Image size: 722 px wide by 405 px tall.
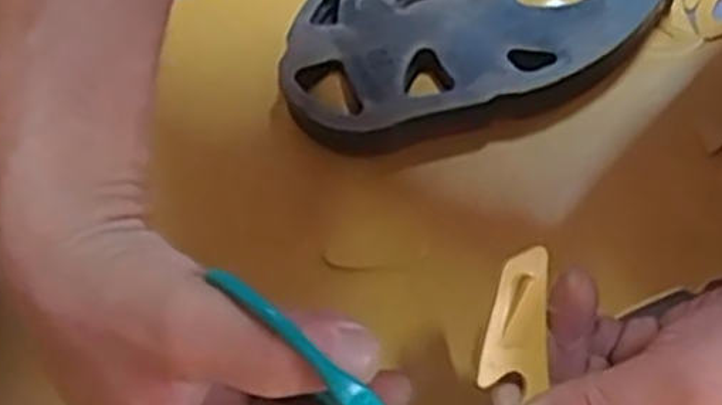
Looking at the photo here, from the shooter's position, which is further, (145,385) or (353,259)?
(353,259)

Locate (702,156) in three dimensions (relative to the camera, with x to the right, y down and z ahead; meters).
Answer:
(0.176, -0.024, 0.468)

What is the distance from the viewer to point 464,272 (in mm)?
440

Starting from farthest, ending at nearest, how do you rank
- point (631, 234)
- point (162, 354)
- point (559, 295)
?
point (631, 234)
point (559, 295)
point (162, 354)

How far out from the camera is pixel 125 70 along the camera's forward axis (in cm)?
36.4

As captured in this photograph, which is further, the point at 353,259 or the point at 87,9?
the point at 353,259

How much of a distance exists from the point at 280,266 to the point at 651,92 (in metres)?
0.220

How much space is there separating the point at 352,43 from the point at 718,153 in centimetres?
19.9

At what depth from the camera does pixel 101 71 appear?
0.356m

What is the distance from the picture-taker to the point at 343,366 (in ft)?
1.031

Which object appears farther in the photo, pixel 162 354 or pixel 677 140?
pixel 677 140

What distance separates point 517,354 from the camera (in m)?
0.326

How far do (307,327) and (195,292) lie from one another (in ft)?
0.118

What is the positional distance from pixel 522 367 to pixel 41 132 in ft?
0.593

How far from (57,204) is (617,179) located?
26.5 cm

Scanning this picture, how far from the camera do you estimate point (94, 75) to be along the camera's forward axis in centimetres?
35.4

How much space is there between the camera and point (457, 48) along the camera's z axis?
1.640ft

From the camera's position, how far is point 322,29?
1.689 ft

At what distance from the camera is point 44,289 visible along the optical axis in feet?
1.042

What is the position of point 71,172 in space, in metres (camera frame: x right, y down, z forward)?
(-0.096, -0.011, 0.345)

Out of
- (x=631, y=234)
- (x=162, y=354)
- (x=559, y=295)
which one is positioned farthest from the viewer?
(x=631, y=234)

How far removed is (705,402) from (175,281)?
17.5 cm

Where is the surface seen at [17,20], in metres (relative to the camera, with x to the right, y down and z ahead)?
(-0.116, -0.063, 0.350)
